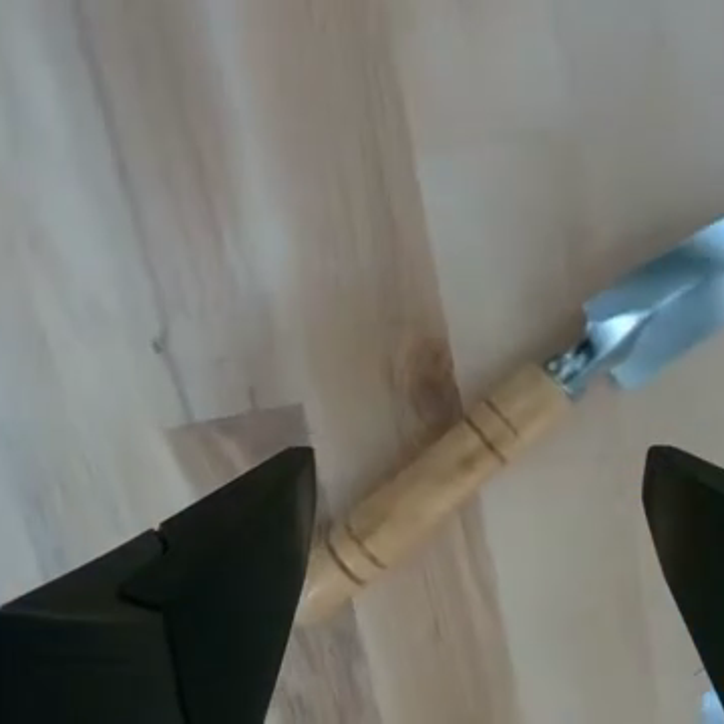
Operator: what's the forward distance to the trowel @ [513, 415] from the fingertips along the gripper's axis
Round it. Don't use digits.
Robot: eight centimetres
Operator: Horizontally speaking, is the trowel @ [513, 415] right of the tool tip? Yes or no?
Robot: yes
